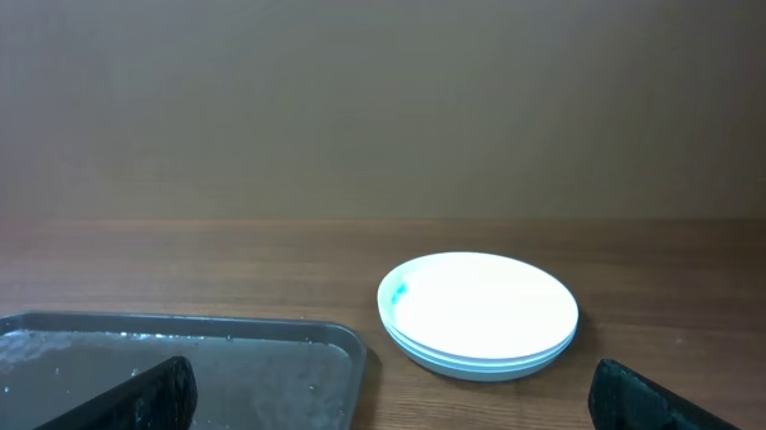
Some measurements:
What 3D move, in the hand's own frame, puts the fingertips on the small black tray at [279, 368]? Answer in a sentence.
Go 9.9 cm to the left, 18.7 cm down and 19.9 cm forward.
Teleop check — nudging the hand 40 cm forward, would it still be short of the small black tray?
No.
